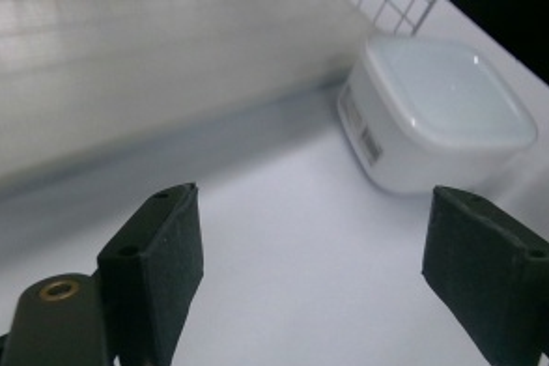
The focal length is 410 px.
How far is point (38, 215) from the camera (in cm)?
21.2
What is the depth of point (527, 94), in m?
0.473
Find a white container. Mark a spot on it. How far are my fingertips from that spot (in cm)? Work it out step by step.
Where the fingertips would meet: pixel (305, 206), depth ≈ 10.8 cm
White container: pixel (434, 107), depth ≈ 26.5 cm
Forward = object depth - fingertip depth = 26.5 - 10.8 = 15.7 cm
Right of the fingertips ≈ 9.1 cm
Down from the fingertips ≈ -7.2 cm
Distance = sqrt(forward^2 + right^2 + down^2) = sqrt(15.7^2 + 9.1^2 + (-7.2)^2) = 19.5 cm
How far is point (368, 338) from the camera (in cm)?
23.8
